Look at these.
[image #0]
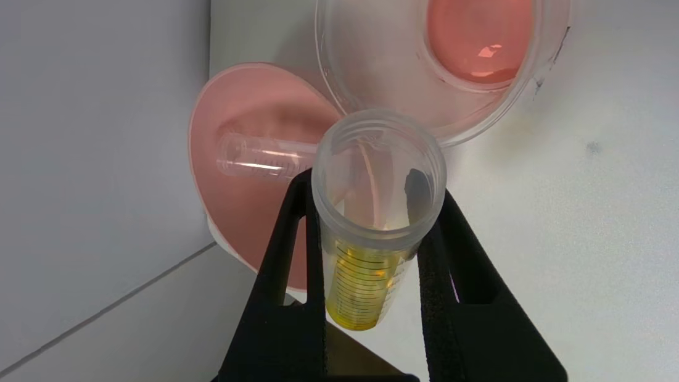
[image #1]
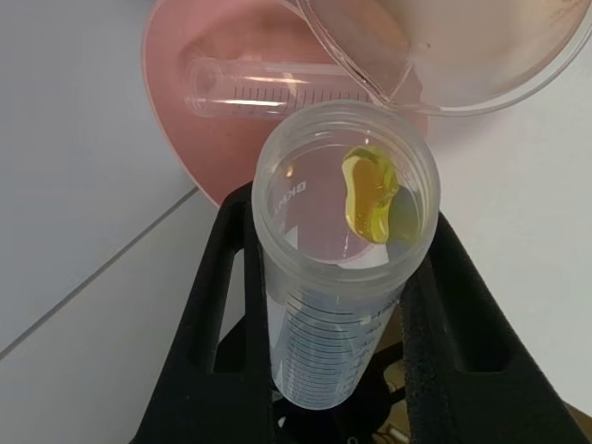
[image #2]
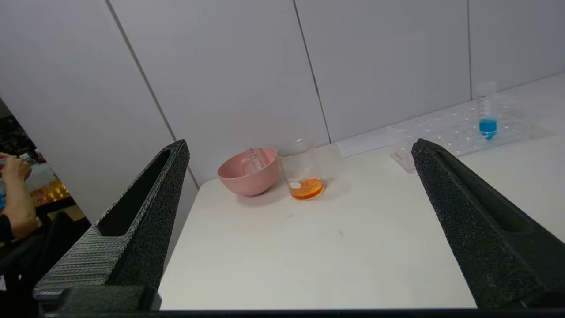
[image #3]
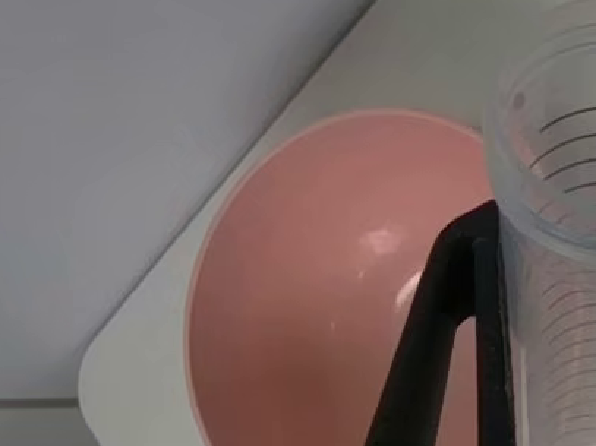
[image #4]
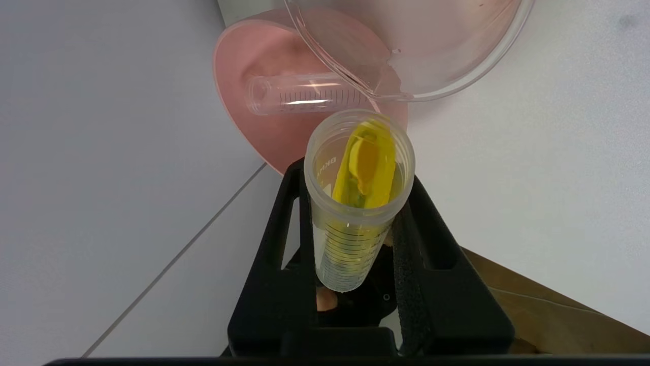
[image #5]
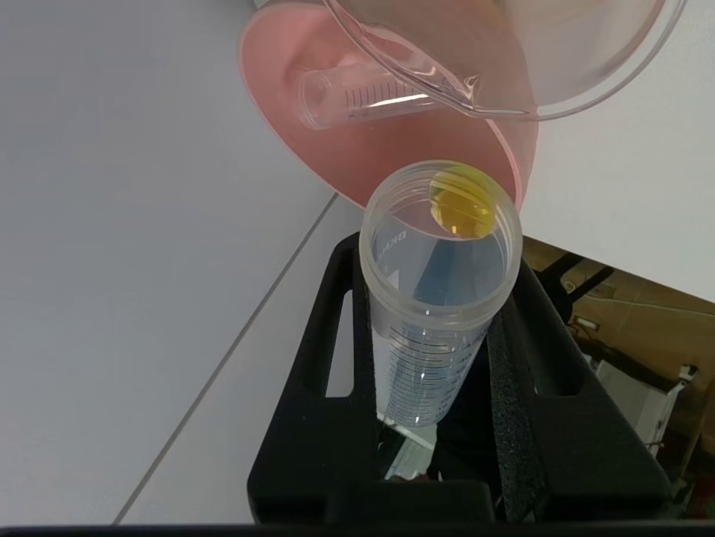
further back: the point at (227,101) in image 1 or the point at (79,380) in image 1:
the point at (79,380) in image 1
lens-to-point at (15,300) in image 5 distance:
10in
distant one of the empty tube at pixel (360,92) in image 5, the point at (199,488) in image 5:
the point at (199,488) in image 5
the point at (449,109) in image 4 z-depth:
9in
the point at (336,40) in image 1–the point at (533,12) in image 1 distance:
4in
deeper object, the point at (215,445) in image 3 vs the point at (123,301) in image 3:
the point at (123,301) in image 3
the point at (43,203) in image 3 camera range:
16in
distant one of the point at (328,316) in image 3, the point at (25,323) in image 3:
the point at (25,323) in image 3
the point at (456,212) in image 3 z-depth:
14in
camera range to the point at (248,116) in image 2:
30in
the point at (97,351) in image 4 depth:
13in
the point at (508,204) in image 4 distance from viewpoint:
11in
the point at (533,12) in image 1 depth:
9in
